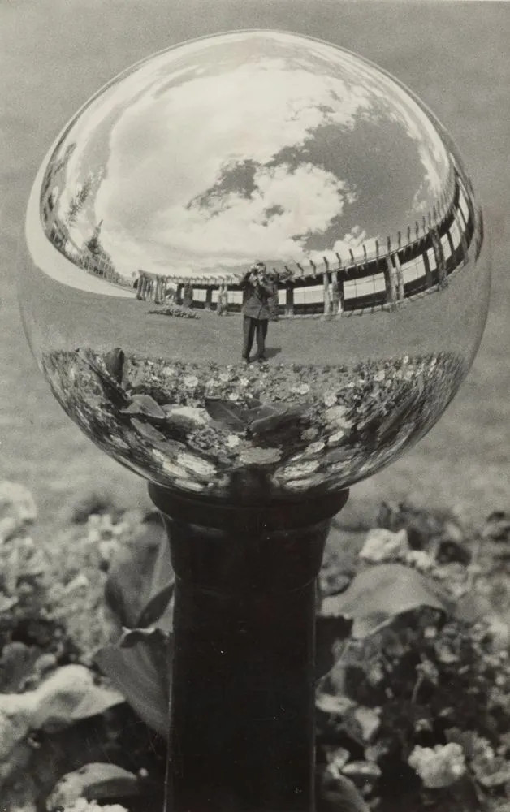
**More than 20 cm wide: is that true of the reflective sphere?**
yes

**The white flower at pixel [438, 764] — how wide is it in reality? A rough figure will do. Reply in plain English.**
5 cm, roughly.

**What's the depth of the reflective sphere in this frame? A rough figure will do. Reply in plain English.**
93 cm, roughly.

